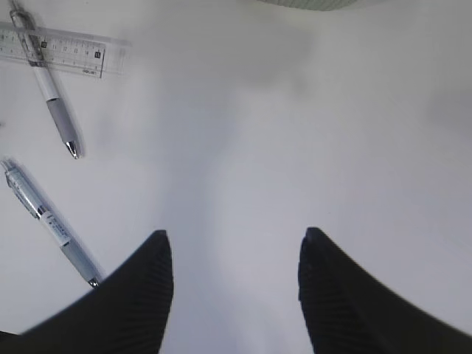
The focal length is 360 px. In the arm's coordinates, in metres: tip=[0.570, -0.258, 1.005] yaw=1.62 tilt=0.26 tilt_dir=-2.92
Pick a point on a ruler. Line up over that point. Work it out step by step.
Ruler: pixel (91, 55)
Going straight down, the gripper lands at: (239, 152)
Offset right in the picture ≈ -0.126 m
Offset up in the picture ≈ 0.082 m
Picture right, in the arm's axes = (cos(yaw), sin(yaw)) = (cos(1.62), sin(1.62)) = (-0.049, 0.999)
Picture up, in the arm's axes = (-sin(yaw), cos(yaw)) = (-0.999, -0.049)
Move = offset right × picture right + offset up × picture up = -0.126 × (-0.049, 0.999) + 0.082 × (-0.999, -0.049) = (-0.076, -0.130) m
New position = tip + move = (0.570, -0.258) + (-0.076, -0.130) = (0.494, -0.388) m
Distance to move = √((-0.076)² + (-0.130)²) = 0.151 m
Already lined up (within 0.02 m)? 0.151 ≥ 0.02, so no
